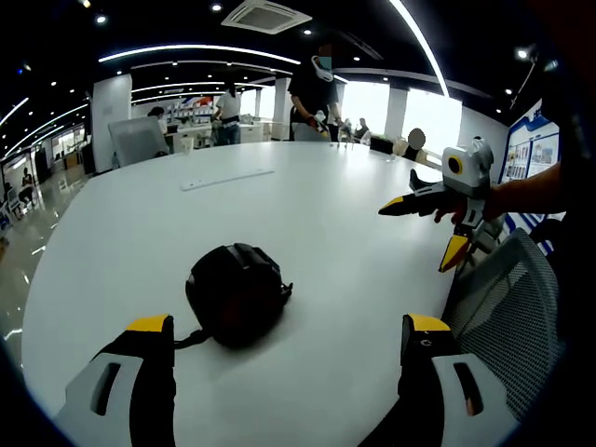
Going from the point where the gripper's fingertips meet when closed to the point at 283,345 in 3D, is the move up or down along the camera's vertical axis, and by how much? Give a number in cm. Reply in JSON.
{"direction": "down", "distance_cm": 6.0}

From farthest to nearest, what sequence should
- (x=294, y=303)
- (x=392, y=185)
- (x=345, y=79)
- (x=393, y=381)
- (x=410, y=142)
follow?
(x=345, y=79) > (x=410, y=142) > (x=392, y=185) > (x=294, y=303) > (x=393, y=381)

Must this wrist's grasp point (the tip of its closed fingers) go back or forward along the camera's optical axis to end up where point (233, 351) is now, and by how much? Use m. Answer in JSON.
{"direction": "forward", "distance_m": 0.042}

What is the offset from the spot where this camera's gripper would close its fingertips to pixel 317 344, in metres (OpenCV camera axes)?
(0.020, 0.061, 0.060)

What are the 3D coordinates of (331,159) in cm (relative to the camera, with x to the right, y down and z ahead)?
(19.1, -33.8, 94.3)

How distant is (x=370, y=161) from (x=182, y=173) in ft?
3.256

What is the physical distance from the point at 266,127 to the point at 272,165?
5264mm

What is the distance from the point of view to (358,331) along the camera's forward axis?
18.8 cm

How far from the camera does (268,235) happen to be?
1.081ft

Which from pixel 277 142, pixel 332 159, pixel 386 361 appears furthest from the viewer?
pixel 277 142

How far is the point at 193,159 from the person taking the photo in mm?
756

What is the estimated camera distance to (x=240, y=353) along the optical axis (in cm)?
15.8

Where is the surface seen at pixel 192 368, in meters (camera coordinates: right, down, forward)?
(-0.097, 0.134, 0.132)

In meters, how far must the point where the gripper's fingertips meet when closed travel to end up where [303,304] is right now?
0.107

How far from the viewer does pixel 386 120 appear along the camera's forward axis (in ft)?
14.559

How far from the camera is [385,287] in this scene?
9.74 inches

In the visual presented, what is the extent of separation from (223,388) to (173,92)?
716.0 centimetres

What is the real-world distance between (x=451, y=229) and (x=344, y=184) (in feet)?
1.195

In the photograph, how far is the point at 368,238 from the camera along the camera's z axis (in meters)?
0.349

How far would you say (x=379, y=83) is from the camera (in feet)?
13.271

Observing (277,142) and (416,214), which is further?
(277,142)

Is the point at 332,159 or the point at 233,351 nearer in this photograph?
the point at 233,351

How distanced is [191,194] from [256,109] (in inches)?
260.01

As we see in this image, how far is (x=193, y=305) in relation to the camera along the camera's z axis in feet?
0.455

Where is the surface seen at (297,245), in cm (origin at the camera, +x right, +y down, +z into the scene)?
(0.5, 3.0, 31.4)

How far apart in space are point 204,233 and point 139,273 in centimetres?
13.5
